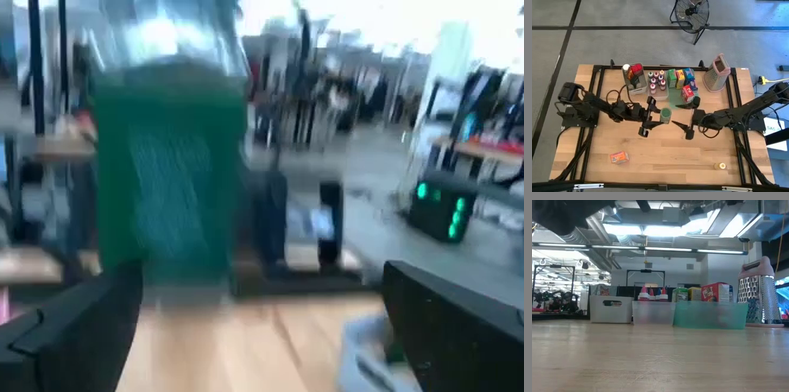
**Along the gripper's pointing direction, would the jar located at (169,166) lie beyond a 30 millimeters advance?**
nope

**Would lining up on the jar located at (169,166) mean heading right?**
nope

